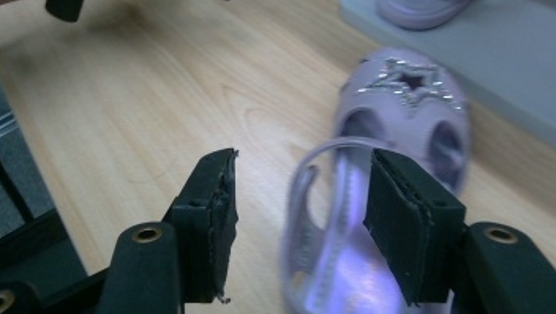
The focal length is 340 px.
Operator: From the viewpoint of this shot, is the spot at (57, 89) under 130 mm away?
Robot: no
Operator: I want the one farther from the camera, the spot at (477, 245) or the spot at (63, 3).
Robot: the spot at (63, 3)
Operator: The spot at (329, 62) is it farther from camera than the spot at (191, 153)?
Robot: yes
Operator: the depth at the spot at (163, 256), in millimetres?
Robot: 62 mm
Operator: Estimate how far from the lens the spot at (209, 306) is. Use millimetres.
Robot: 162 mm
